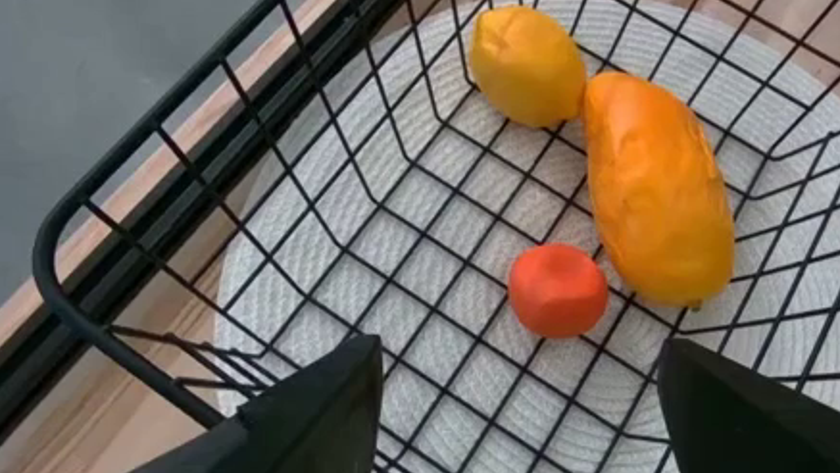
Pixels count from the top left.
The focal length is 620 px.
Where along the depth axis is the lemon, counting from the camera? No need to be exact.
30 cm

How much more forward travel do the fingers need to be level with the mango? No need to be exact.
16 cm

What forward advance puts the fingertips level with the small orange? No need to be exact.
15 cm

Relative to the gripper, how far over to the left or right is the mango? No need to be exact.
6 cm right

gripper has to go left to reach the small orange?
no

